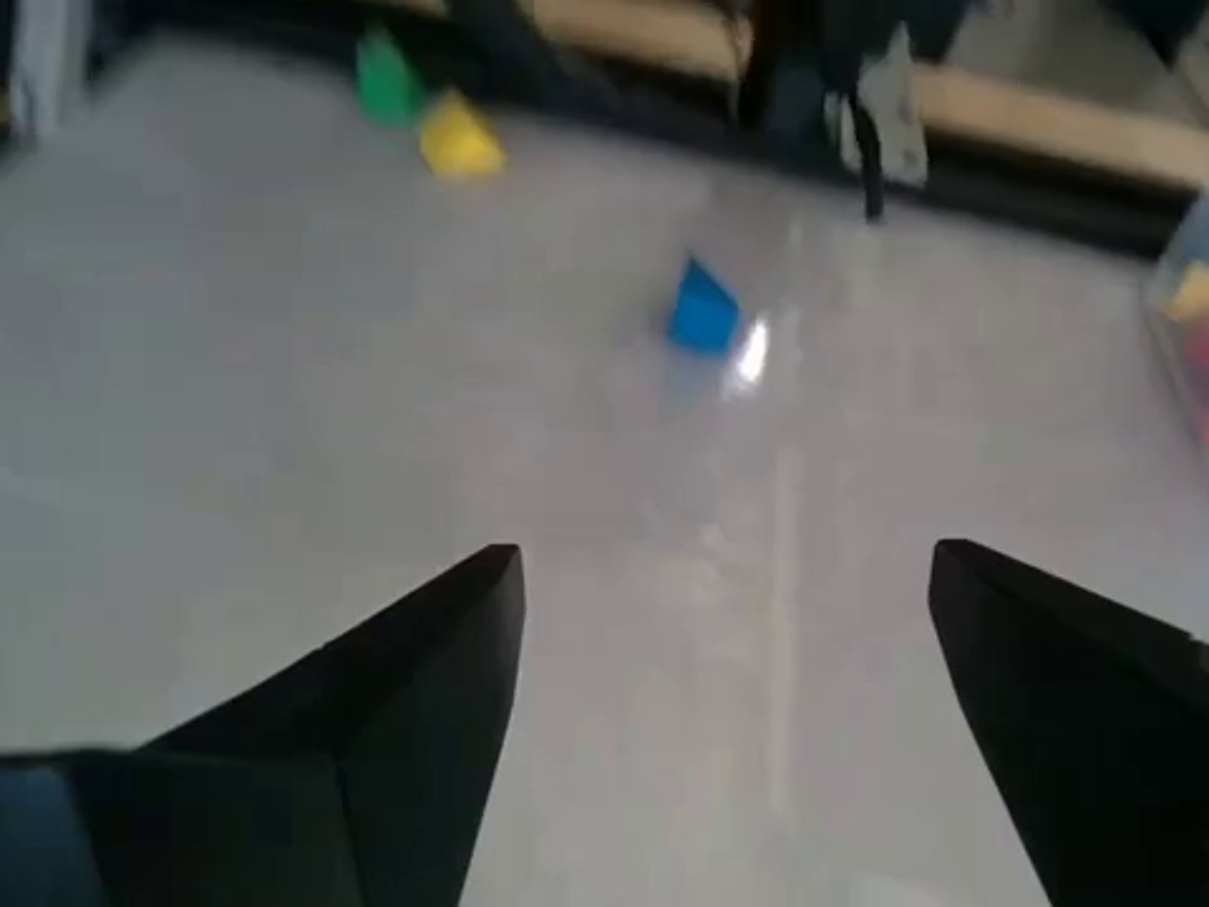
Any idea how wide the yellow block @ (x=462, y=149) is, in meters?
=> 0.036
width of the blue block @ (x=701, y=326), in meters?
=> 0.030
Any idea how far the yellow block @ (x=462, y=149) is from the blue block @ (x=701, y=326), in meters?
=> 0.169
Which is farther out, the blue block @ (x=701, y=326) or the yellow block @ (x=462, y=149)?
=> yellow block
